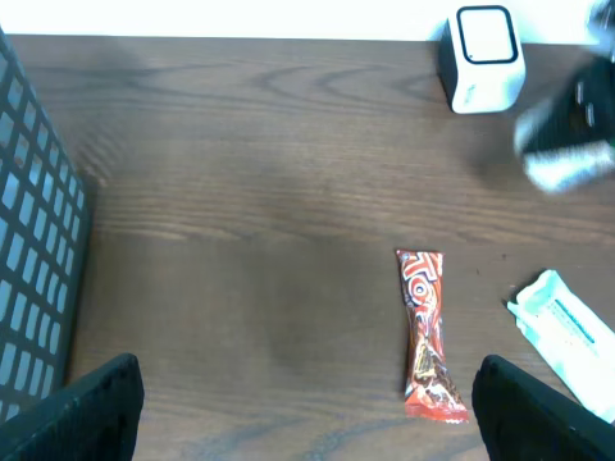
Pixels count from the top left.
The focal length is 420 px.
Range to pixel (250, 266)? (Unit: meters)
0.443 metres.

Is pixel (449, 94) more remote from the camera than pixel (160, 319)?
Yep.

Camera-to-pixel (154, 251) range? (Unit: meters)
0.449 metres.

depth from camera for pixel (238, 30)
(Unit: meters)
0.625 metres.

